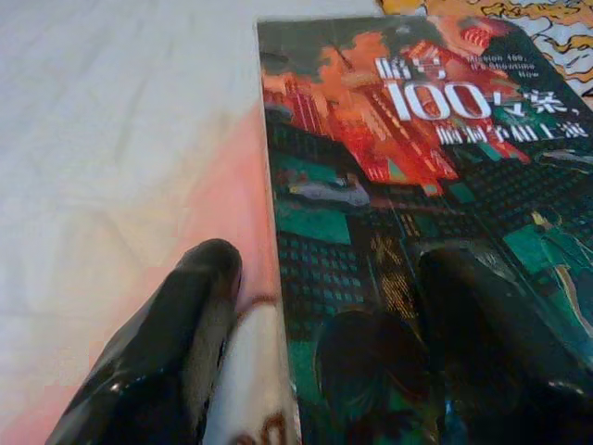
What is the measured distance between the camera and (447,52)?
6.89 inches

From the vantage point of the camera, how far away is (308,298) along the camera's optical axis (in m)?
0.094

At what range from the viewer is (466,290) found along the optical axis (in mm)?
78

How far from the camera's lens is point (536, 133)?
0.145 metres

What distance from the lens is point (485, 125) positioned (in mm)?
145

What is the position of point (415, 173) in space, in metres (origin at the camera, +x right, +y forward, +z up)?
(0.039, 0.128, 0.016)

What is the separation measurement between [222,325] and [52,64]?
48.2cm

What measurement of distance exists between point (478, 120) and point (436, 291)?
0.287ft

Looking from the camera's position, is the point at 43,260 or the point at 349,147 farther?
the point at 43,260

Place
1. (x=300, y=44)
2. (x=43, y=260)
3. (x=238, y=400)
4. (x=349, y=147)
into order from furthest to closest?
(x=43, y=260), (x=300, y=44), (x=349, y=147), (x=238, y=400)

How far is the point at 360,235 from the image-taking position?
110 mm

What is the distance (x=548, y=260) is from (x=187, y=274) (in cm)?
10.1

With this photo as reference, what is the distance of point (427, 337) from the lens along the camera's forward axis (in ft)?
0.298

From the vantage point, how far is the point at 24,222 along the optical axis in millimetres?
263

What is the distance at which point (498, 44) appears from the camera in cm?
18.2

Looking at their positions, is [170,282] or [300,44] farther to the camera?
[300,44]

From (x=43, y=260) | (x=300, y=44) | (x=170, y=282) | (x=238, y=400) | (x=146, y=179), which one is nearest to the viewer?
(x=170, y=282)

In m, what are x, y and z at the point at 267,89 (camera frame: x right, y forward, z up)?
(-0.012, 0.148, 0.052)

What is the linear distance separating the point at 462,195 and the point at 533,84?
0.081m

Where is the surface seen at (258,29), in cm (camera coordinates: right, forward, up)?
(-1.9, 17.5, 8.9)

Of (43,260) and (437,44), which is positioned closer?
(437,44)

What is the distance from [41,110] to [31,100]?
0.083ft
